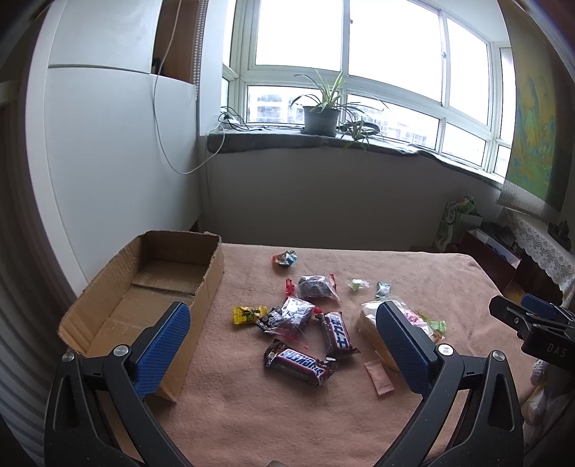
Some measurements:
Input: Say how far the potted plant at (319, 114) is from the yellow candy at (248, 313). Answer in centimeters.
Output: ~73.6 centimeters
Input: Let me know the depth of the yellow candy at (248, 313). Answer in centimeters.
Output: ~28.5 centimeters
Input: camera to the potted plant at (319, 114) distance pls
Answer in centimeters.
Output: ~72.4 centimeters
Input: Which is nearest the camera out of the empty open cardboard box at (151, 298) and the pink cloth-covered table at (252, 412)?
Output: the pink cloth-covered table
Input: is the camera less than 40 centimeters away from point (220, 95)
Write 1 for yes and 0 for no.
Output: 0
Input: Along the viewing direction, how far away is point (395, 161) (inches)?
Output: ~29.6 inches
